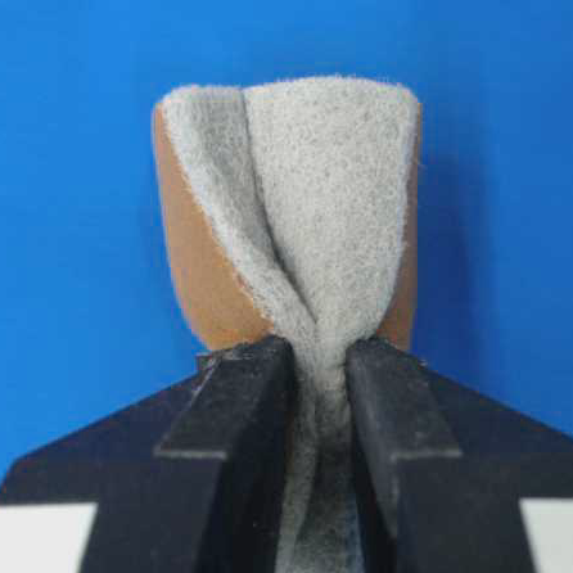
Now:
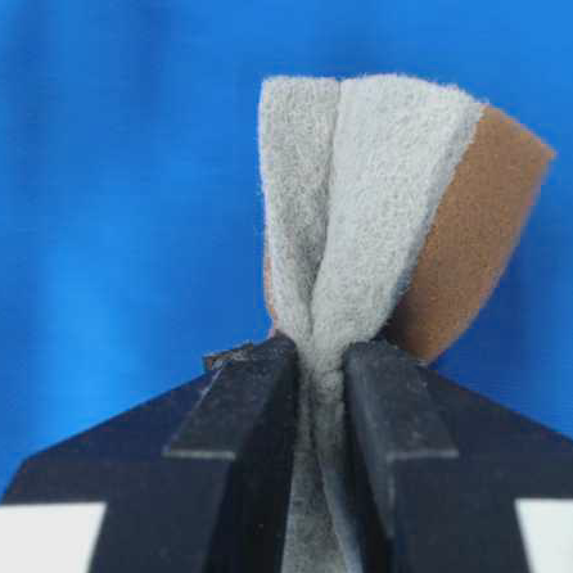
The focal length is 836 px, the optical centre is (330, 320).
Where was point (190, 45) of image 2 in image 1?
out of view
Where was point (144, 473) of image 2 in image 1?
on the gripper
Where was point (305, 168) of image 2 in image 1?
moved
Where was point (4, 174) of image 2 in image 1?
out of view
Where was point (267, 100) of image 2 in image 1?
moved
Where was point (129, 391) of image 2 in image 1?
out of view
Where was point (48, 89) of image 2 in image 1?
out of view
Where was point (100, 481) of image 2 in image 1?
on the gripper
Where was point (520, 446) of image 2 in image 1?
on the gripper
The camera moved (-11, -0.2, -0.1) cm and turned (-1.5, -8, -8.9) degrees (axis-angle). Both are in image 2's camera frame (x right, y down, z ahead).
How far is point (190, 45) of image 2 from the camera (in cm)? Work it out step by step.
Same point in image 1: out of view, so can't triangulate
Estimated depth ≈ 19.6 cm
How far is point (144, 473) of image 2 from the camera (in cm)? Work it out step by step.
Same point in image 1: it moves with the camera, so can't triangulate
Estimated depth ≈ 7.8 cm
